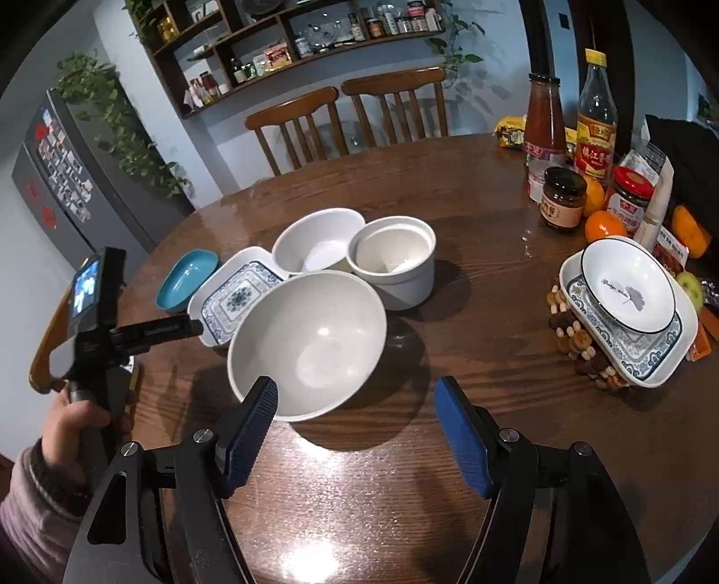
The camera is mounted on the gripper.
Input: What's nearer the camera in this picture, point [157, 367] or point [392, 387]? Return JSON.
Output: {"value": "point [392, 387]"}
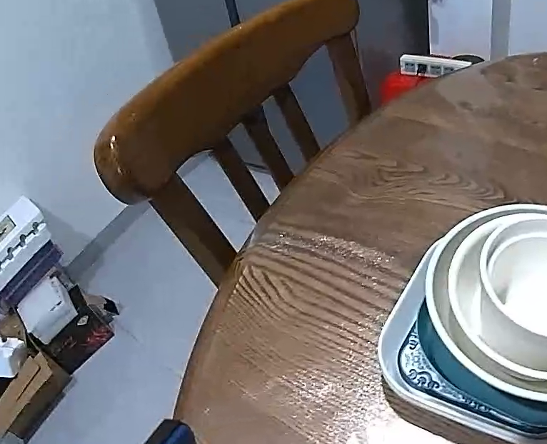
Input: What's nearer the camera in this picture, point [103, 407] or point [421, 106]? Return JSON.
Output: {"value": "point [421, 106]"}
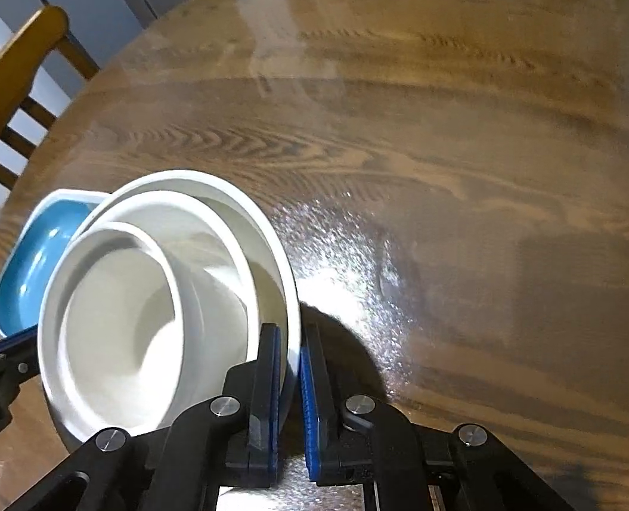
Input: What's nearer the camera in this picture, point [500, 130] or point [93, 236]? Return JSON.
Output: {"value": "point [93, 236]"}
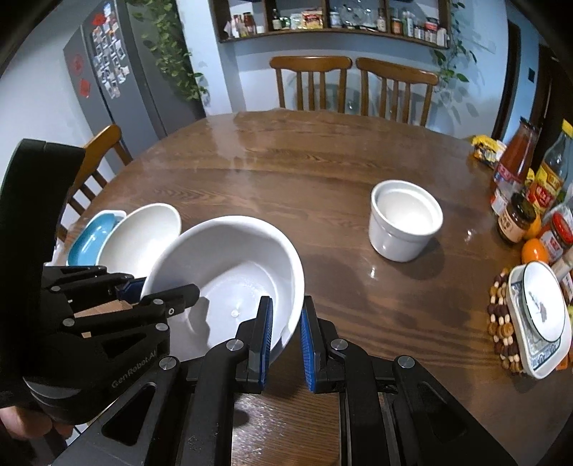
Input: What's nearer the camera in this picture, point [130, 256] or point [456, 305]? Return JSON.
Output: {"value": "point [456, 305]"}
